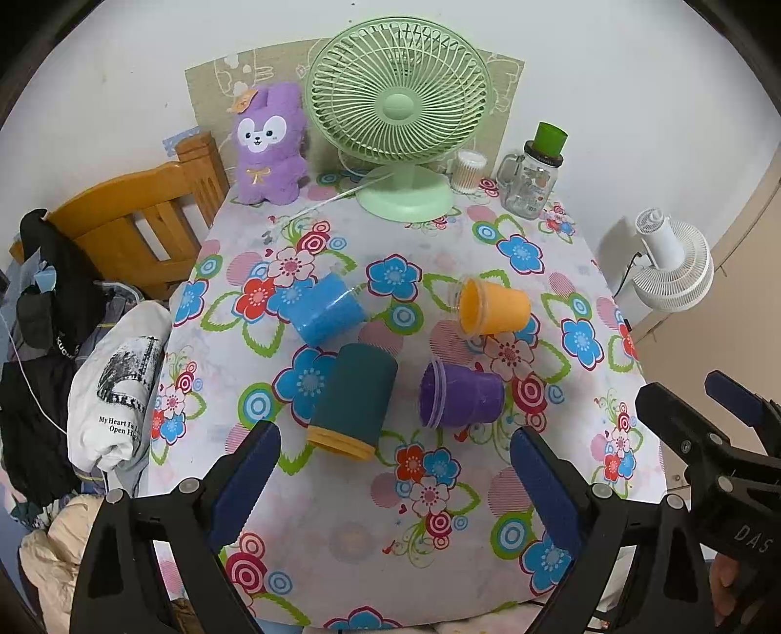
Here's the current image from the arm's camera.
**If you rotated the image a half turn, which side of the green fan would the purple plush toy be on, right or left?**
right

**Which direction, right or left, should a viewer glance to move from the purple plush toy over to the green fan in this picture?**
right

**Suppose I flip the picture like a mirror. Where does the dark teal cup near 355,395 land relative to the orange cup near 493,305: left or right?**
right

